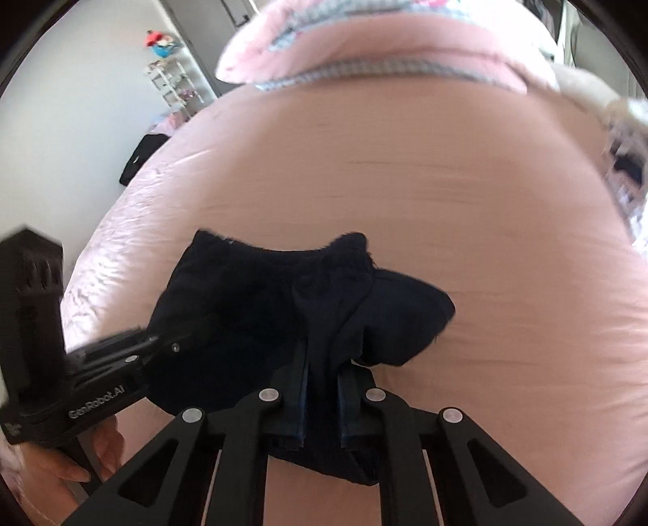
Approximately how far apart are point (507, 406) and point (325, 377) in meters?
0.13

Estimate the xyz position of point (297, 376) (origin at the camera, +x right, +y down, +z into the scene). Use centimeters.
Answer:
(-0.9, 3.4, 8.4)

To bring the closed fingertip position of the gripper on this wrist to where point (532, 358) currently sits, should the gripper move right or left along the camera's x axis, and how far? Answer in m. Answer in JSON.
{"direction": "right", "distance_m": 0.144}

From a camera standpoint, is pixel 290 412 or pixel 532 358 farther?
pixel 532 358

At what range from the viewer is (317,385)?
0.320 ft

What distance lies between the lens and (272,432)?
0.06m

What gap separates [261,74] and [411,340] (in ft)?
2.32

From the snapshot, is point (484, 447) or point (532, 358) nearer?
point (484, 447)

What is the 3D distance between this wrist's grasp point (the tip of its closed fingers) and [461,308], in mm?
103

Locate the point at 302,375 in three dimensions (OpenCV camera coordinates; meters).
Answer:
(-0.008, 0.034, 0.084)

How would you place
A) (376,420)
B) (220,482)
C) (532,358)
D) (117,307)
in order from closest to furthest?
(220,482) → (376,420) → (532,358) → (117,307)

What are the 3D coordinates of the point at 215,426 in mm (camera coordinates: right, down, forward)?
(-33, 45, 62)

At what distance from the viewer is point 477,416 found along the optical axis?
122 millimetres

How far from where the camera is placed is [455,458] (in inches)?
1.79

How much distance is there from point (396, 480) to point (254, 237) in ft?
0.82

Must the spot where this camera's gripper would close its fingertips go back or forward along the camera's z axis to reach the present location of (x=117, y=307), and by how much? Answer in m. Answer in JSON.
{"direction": "forward", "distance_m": 0.151}

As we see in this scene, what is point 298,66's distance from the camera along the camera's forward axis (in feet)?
1.47

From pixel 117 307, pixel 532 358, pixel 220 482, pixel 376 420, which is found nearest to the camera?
pixel 220 482

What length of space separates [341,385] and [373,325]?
31mm

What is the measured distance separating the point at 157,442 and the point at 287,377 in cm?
5.1

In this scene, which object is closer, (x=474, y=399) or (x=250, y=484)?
(x=250, y=484)

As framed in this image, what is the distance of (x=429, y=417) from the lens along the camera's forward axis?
0.07 meters

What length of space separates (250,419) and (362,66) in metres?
0.65

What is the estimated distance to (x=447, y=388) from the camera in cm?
13.7

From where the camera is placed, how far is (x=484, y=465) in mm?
44

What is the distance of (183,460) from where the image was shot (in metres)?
0.04

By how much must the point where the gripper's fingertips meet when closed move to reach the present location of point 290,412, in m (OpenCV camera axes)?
(-0.012, 0.004, -0.060)
